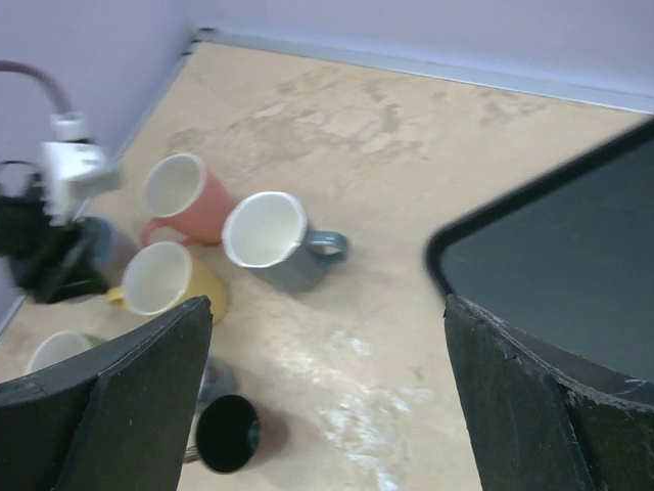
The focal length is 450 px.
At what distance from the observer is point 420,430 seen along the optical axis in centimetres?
41.7

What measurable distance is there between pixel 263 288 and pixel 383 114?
0.28 meters

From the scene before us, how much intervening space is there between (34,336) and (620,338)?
0.71 m

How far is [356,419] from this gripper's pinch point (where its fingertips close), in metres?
0.33

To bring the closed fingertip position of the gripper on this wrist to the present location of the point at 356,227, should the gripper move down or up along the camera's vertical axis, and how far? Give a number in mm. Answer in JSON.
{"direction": "up", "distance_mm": 49}

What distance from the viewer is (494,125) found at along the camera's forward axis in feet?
1.73

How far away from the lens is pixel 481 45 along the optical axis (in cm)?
54.7

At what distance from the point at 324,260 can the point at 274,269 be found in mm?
68

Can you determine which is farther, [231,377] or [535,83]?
[535,83]

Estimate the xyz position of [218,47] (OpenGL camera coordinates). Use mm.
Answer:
(-183, 332, -748)

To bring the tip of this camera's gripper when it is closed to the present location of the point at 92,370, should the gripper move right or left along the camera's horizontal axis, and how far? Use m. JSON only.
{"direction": "left", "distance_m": 0.043}

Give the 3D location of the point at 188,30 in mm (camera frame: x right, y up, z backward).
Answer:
(-253, 393, -813)

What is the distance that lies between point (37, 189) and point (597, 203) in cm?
54.5

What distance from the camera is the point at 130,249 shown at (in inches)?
22.57

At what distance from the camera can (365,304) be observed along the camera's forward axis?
48.4cm

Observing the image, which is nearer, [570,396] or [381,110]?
[570,396]

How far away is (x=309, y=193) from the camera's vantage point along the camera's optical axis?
568 mm

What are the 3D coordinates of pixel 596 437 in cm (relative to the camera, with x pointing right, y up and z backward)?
(3.9, -2.8, -6.3)

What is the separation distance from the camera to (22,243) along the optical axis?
39.1 cm

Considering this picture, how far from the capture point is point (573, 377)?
8.1cm

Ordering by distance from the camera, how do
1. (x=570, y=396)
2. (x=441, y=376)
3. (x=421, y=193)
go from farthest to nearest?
1. (x=421, y=193)
2. (x=441, y=376)
3. (x=570, y=396)

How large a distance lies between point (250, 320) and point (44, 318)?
0.33m

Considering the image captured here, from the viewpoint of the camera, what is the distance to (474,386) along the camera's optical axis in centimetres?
11.7

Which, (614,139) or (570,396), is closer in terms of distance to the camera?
(570,396)

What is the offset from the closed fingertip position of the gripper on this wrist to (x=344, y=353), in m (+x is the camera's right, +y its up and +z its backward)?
(0.020, -0.086, -0.321)

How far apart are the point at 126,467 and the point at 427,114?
21.49 inches

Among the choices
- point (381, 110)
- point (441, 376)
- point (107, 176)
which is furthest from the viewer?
point (381, 110)
